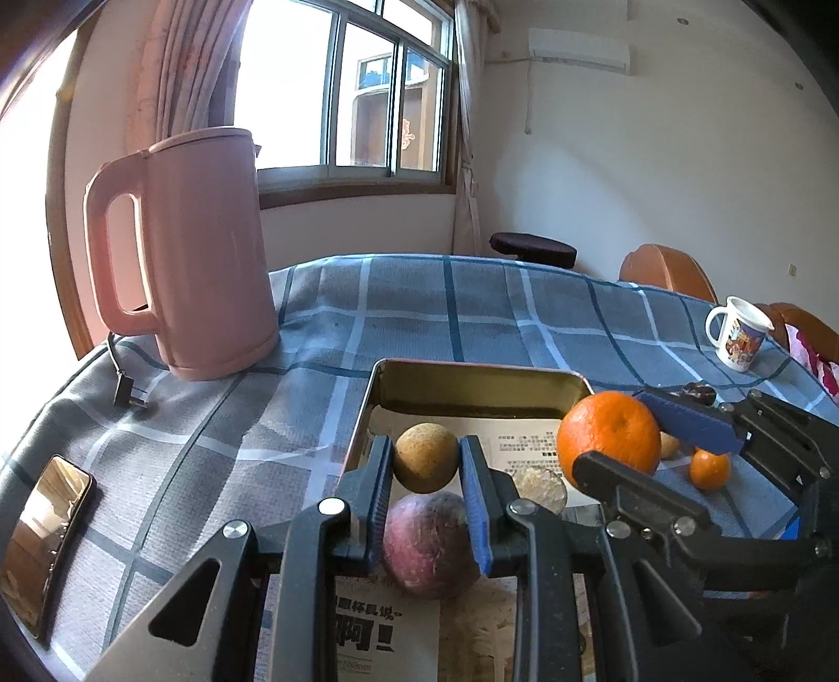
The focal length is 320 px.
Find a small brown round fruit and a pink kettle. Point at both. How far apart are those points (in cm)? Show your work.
Small brown round fruit: pixel (426, 457), depth ≈ 10.8 cm
Pink kettle: pixel (193, 252), depth ≈ 21.2 cm
Offset in the image plane ≈ 23.2 cm
Depth offset = 21.2 - 10.8 = 10.4 cm
Straight-line distance = sqrt(offset in the image plane^2 + depth offset^2) = sqrt(23.2^2 + 10.4^2) = 25.4 cm
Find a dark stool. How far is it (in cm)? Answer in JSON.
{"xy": [532, 251], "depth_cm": 194.5}
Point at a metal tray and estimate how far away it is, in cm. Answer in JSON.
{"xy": [483, 379], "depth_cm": 23.0}
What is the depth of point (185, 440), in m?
0.185
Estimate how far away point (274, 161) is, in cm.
100.7
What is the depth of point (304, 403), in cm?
24.0
